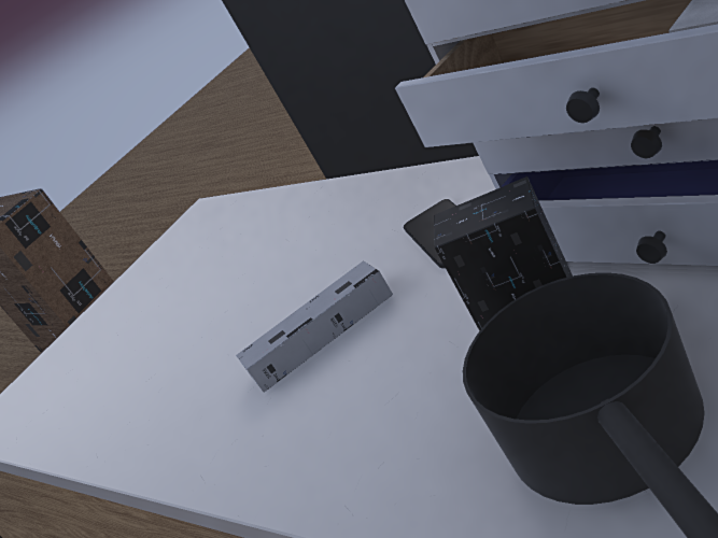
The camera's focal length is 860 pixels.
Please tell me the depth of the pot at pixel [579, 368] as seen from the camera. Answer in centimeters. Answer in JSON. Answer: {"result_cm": 78.4}
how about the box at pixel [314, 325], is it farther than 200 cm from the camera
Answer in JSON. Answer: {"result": false}
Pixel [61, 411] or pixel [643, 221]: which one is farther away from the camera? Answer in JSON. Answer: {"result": "pixel [61, 411]"}
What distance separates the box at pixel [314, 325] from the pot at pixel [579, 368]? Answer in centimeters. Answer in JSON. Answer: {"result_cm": 34.5}
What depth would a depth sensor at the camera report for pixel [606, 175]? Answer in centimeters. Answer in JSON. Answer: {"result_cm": 101.5}
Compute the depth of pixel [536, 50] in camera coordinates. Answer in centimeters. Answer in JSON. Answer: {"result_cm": 93.6}
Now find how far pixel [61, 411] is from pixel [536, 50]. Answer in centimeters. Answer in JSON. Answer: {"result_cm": 81.7}
